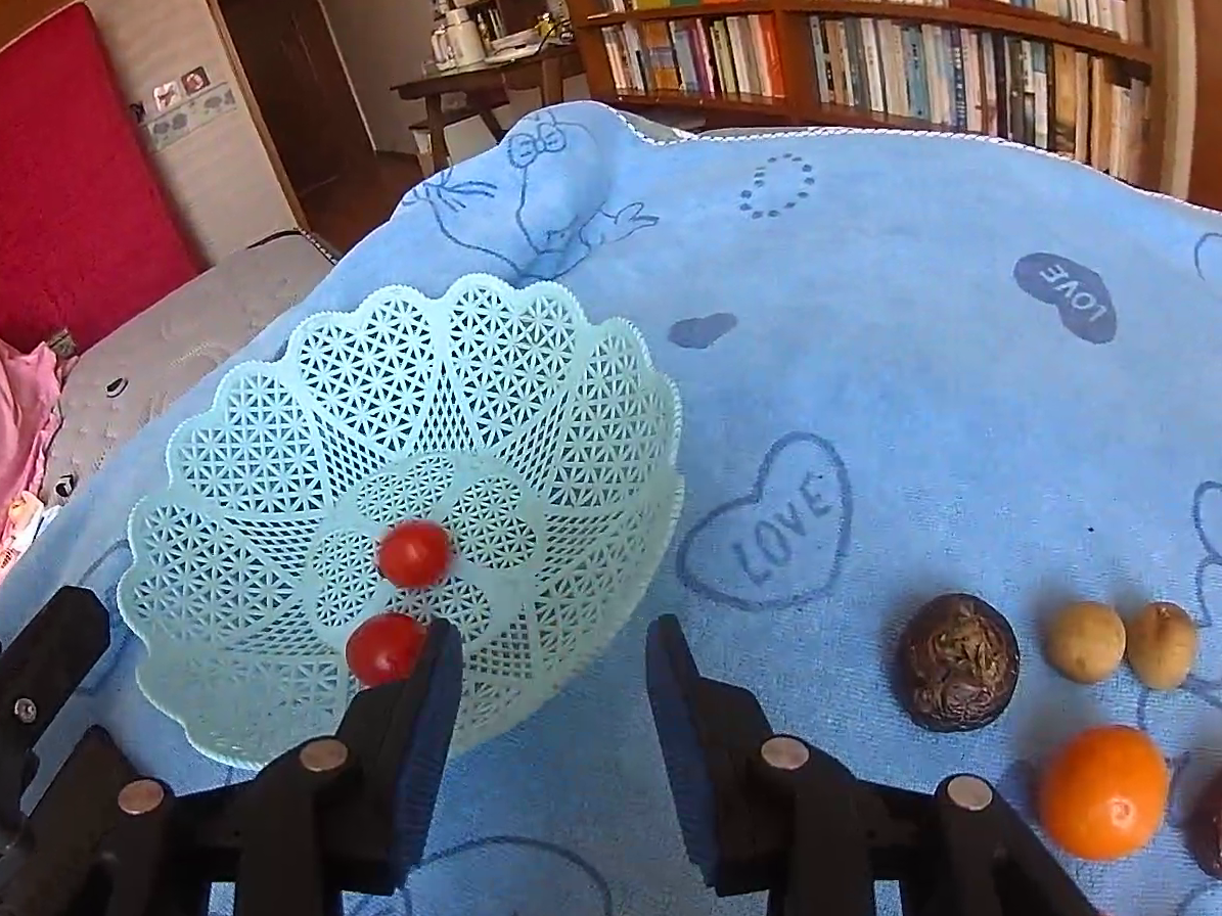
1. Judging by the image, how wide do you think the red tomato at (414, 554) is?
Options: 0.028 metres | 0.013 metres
0.028 metres
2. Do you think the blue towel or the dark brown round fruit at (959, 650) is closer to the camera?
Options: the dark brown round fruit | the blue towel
the dark brown round fruit
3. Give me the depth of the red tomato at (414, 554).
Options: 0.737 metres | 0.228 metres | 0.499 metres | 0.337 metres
0.228 metres
